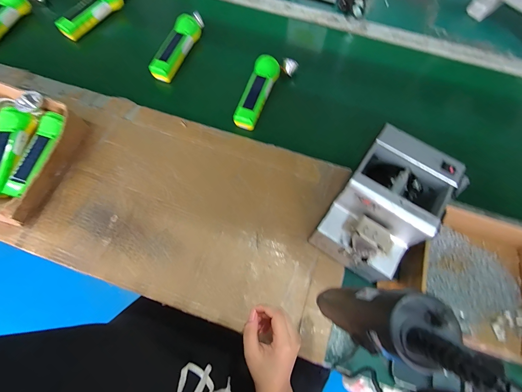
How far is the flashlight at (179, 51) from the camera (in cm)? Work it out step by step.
Edge pixels: (197, 11), (156, 79)
Real size ≈ 18.4 cm
Apparent size = √((197 - 156)² + (79 - 11)²) = 79 px
Focal length ≈ 270 px
Distance = focal length × real size / apparent size = 270 × 18.4 / 79 = 62.9 cm
